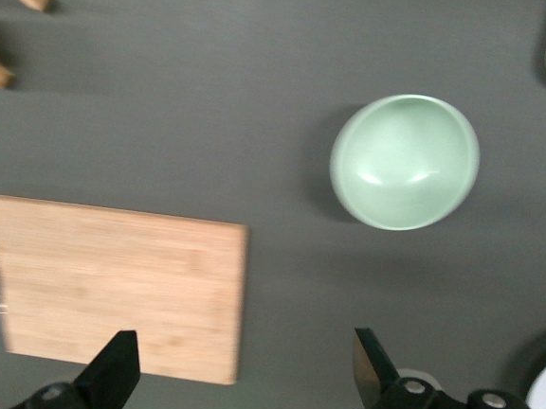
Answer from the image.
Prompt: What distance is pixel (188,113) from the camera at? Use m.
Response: Roughly 0.418 m.

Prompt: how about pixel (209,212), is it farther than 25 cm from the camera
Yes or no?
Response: Yes.

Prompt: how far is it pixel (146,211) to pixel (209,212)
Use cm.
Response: Roughly 8.1 cm.

